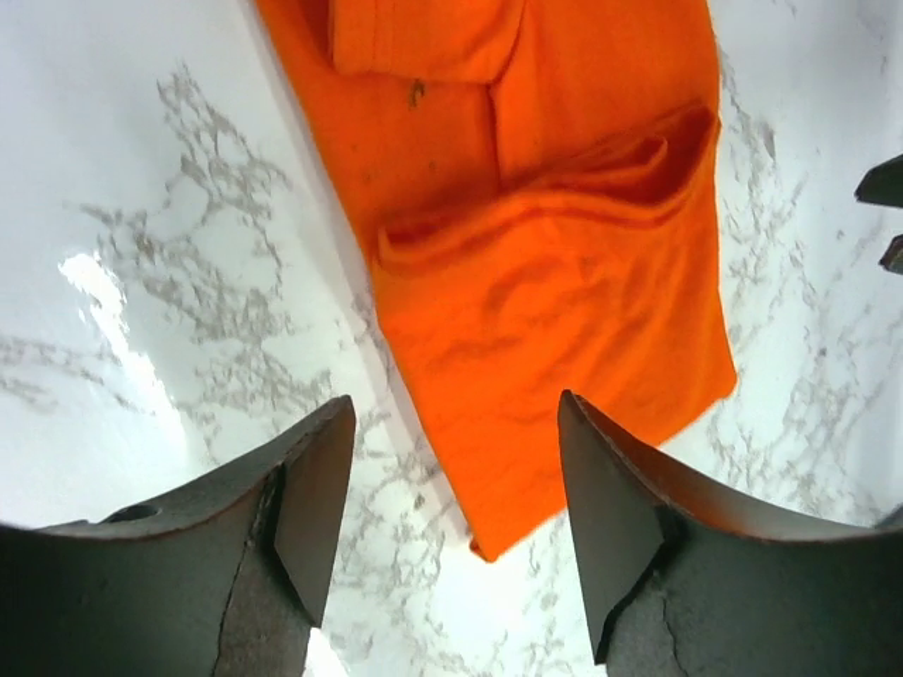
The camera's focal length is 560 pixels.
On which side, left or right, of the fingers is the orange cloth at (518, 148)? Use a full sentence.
To line up with the orange cloth, the gripper must shift right.
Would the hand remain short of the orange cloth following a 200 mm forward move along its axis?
no
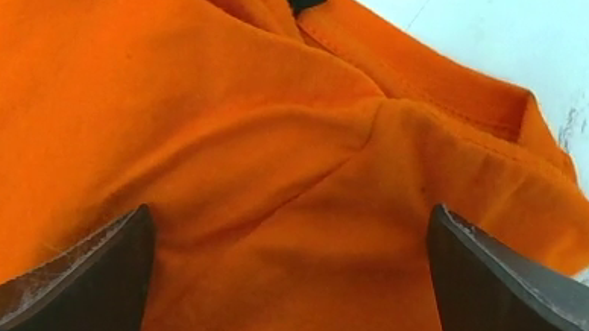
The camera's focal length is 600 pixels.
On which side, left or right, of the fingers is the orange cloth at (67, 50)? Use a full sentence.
To line up with the orange cloth, the gripper must shift left.
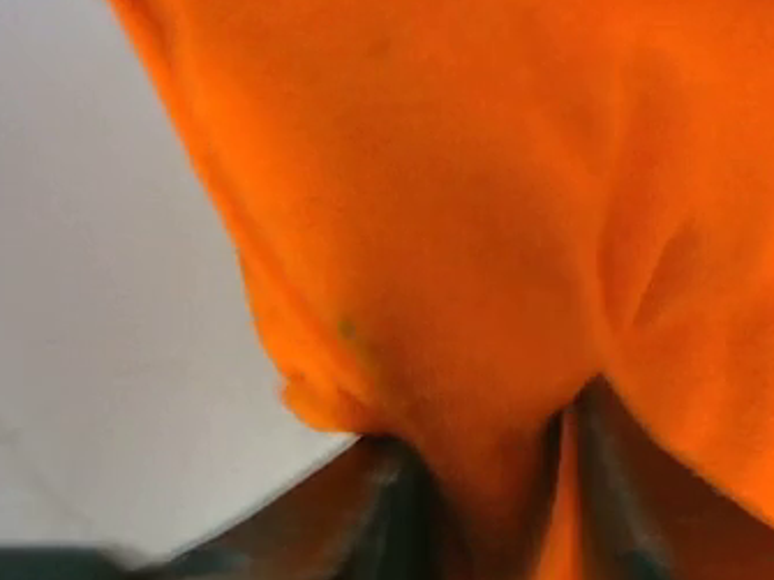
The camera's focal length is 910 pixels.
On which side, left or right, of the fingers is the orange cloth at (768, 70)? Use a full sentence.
To line up with the orange cloth, the gripper must shift right.
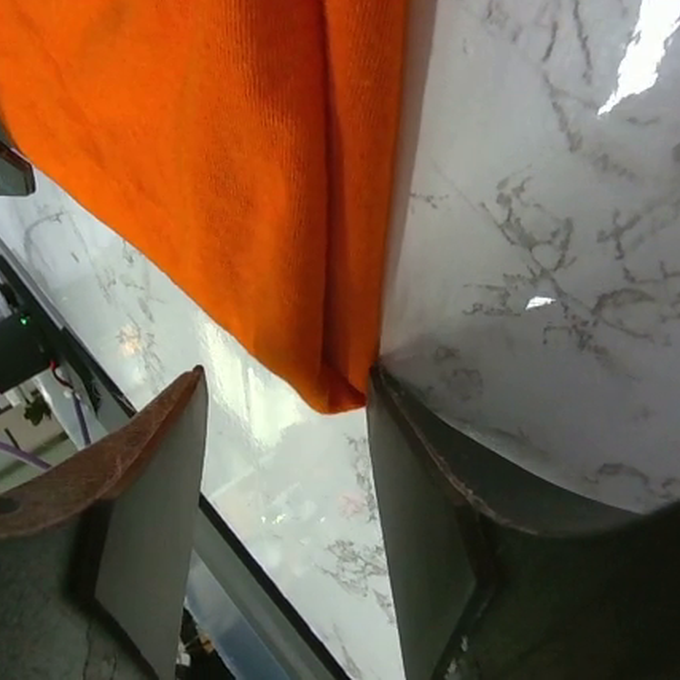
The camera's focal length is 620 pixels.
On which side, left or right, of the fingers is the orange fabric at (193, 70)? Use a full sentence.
To line up with the orange fabric, the gripper must shift left.
